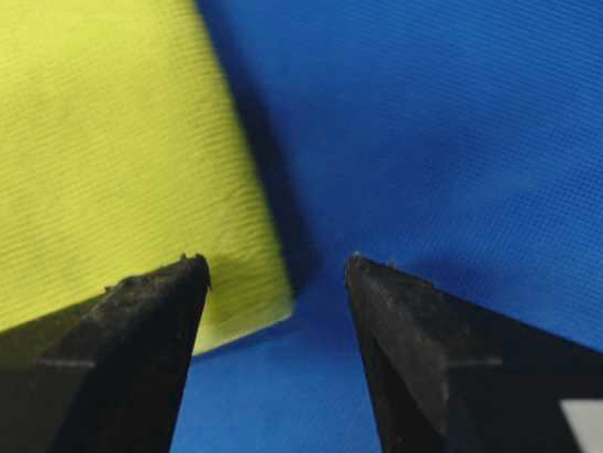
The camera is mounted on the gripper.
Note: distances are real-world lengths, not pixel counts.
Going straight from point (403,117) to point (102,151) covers 8.2 cm.
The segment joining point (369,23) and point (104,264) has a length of 9.9 cm.
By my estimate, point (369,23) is 20.3 cm from the camera.
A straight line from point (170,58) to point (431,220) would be 8.2 cm long.
